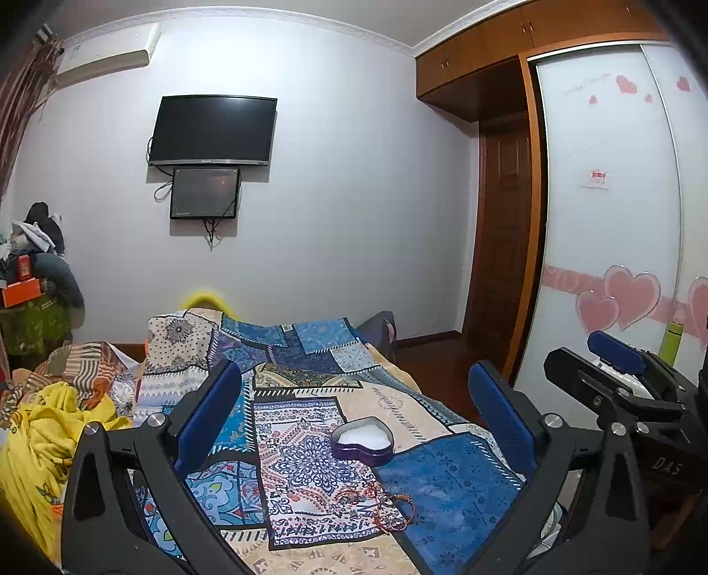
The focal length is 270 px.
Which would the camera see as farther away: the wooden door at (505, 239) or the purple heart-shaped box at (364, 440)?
wooden door
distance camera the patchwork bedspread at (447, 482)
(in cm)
29.9
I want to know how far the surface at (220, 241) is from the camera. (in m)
1.449
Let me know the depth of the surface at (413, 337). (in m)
2.250
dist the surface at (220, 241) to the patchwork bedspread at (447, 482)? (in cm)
157.0
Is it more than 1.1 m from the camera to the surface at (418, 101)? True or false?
true
